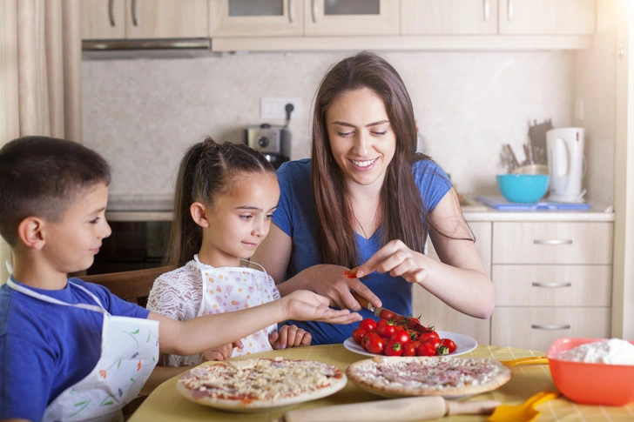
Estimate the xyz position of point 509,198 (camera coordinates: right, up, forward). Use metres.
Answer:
(0.89, 0.06, 3.09)

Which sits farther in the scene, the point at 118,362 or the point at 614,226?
the point at 614,226

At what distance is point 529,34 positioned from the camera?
10.1 ft

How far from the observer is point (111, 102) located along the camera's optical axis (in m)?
3.48

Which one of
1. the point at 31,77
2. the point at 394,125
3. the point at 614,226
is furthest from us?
the point at 614,226

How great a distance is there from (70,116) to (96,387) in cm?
190

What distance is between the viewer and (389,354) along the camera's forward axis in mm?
1156

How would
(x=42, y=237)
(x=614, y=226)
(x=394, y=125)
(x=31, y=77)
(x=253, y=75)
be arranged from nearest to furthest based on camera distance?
(x=42, y=237) < (x=394, y=125) < (x=31, y=77) < (x=614, y=226) < (x=253, y=75)

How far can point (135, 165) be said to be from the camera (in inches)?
138

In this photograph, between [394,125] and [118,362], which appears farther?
[394,125]

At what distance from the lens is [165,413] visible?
3.15 feet

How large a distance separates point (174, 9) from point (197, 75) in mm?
413

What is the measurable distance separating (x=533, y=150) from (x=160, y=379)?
2603 millimetres

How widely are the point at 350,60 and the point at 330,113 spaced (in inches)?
6.0

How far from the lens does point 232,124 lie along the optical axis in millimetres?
3465

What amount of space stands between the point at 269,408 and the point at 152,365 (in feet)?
1.15

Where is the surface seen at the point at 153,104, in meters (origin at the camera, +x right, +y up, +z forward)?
(-0.85, 0.55, 3.47)

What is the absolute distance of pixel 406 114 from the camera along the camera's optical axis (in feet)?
5.28

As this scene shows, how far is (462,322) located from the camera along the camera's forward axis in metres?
2.96

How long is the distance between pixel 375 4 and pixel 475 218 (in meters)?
1.09

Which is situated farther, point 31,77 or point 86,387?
point 31,77

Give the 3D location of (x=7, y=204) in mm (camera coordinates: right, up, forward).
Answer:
(-483, 11, 1039)

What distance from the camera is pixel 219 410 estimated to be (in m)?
0.96
